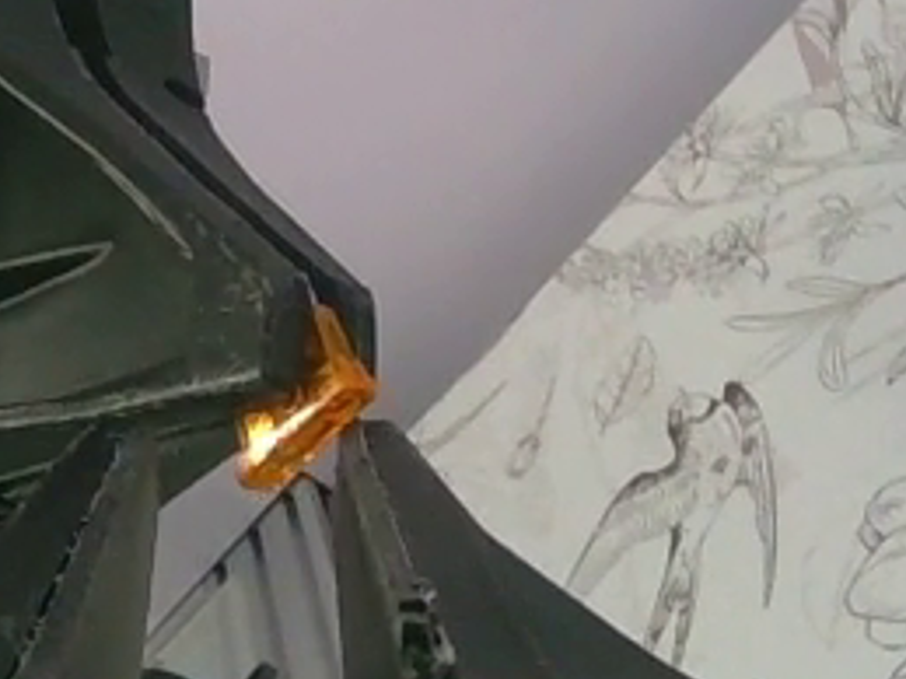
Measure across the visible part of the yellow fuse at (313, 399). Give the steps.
Actual span ≈ 1.8 cm
Edge pixels: (254, 487), (348, 348)
Apparent span = √((348 − 254)² + (487 − 348)²) = 168 px
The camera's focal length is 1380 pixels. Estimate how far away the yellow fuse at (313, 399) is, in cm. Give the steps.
Depth = focal length × actual span / apparent span = 1380 × 1.8 / 168 = 14.8 cm
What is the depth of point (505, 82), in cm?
70.2
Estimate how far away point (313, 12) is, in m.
0.683
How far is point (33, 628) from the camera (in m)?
0.087
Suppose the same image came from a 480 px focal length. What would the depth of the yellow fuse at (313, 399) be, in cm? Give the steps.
Depth = focal length × actual span / apparent span = 480 × 1.8 / 168 = 5.1 cm
